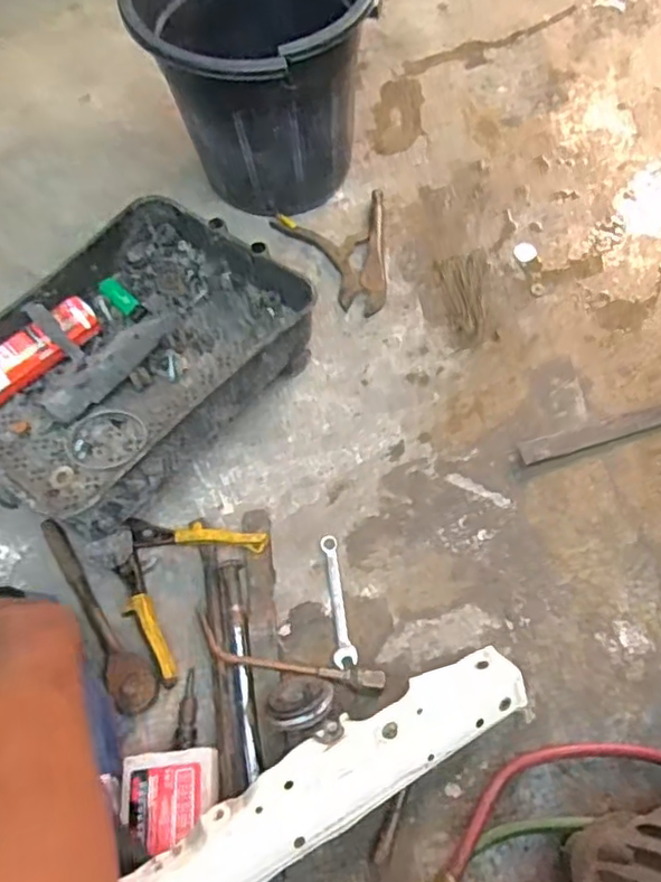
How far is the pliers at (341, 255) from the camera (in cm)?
96.2
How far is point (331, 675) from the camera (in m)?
0.694
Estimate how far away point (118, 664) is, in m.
0.713
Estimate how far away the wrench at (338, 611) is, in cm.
74.9
